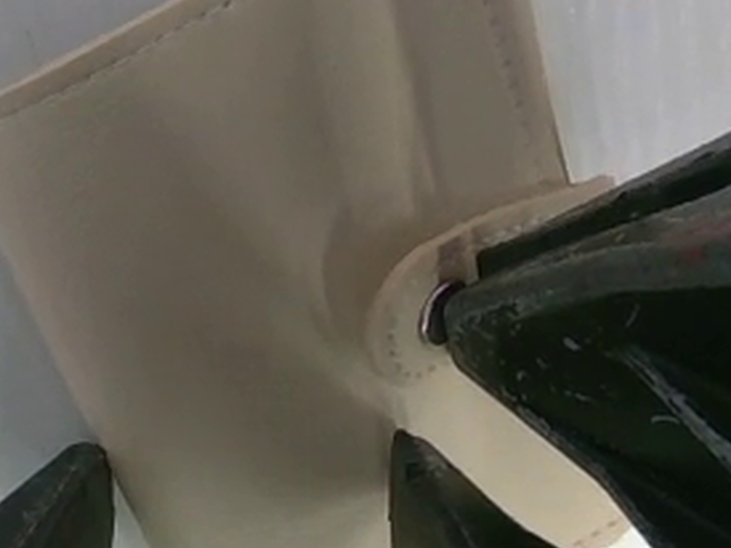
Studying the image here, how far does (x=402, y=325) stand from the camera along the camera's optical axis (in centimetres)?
14.5

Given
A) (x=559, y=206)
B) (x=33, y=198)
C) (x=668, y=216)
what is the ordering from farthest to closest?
1. (x=559, y=206)
2. (x=33, y=198)
3. (x=668, y=216)

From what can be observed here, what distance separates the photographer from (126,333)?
0.134 m

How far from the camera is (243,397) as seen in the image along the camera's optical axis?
0.142 metres

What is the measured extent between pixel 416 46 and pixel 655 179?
0.041m

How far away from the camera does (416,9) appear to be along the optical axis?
0.141 m

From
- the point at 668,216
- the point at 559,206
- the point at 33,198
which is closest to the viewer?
the point at 668,216

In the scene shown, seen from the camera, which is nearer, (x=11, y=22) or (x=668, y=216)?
(x=668, y=216)

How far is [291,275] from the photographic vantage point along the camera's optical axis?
141 mm

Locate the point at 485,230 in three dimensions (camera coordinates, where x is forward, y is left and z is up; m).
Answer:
(0.147, -0.016, 0.006)

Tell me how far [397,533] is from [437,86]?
60mm

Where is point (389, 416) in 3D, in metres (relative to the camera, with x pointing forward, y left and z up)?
(0.151, -0.003, -0.021)

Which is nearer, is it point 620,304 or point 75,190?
point 620,304

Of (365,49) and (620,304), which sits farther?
(365,49)

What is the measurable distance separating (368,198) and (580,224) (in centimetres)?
3.0

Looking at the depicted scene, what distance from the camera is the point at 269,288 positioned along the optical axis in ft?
0.459

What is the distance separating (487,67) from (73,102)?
0.057m

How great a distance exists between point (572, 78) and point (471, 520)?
0.080 m

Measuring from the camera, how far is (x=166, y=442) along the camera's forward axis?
139mm

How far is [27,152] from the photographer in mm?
126

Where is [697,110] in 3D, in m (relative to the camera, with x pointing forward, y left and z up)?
(0.174, -0.052, 0.026)

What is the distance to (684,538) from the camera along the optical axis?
11.5 centimetres

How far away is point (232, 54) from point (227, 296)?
0.031 meters
